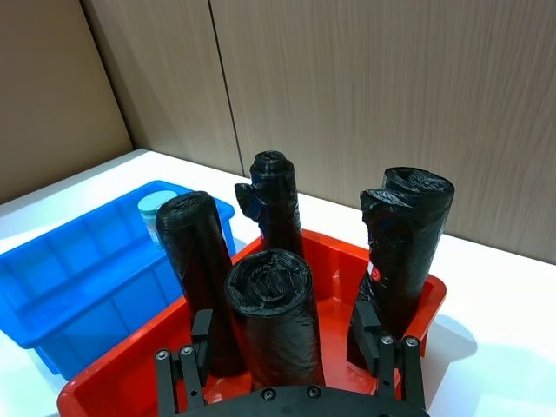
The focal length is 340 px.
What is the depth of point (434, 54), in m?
0.348
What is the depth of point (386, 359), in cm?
12.9
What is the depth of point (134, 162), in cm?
80.9
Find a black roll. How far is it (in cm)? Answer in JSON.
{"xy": [274, 316], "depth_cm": 14.3}
